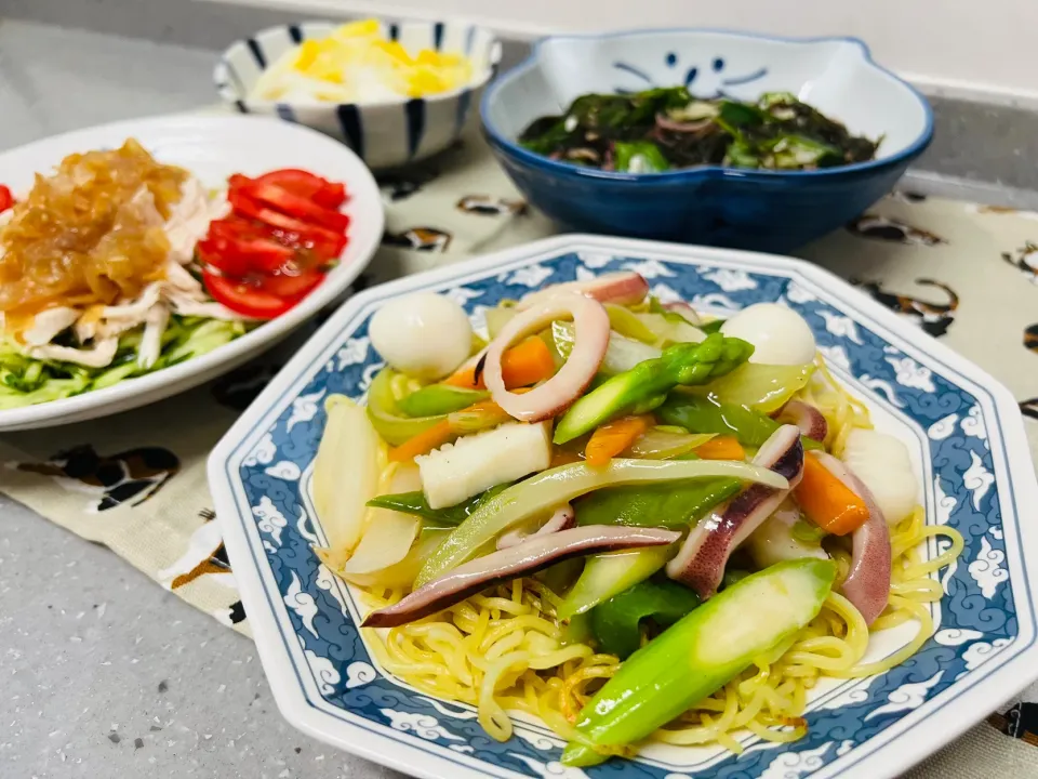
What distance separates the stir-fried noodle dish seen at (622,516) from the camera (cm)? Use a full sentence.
The stir-fried noodle dish seen at (622,516) appears at a camera distance of 28.6 centimeters.
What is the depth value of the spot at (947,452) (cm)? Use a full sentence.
The z-distance from the camera to the spot at (947,452) is 31.5 centimeters.
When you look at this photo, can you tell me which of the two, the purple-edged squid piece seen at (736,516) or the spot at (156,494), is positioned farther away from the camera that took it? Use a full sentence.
From the camera's viewpoint, the farther of the purple-edged squid piece seen at (736,516) and the spot at (156,494) is the spot at (156,494).
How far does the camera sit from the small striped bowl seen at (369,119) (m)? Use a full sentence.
The range from the camera to the small striped bowl seen at (369,119) is 0.476 meters.
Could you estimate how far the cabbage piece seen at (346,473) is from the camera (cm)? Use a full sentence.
In this image, the depth of the cabbage piece seen at (346,473) is roughly 31.6 centimeters.
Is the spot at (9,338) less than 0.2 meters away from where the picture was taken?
no
